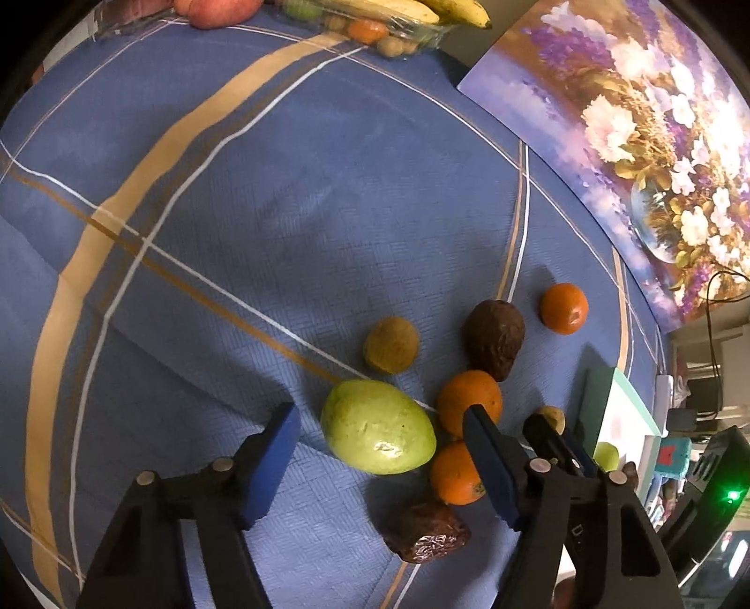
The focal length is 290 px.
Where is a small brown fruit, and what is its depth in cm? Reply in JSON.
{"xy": [392, 345], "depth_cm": 12.1}
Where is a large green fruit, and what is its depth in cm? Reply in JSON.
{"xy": [378, 427], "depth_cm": 10.0}
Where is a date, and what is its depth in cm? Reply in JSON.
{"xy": [429, 539], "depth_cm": 10.3}
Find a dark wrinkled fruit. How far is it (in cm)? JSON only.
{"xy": [493, 338], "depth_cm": 14.1}
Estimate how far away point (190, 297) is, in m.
0.107
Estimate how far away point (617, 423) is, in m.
0.233
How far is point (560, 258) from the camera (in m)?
0.212
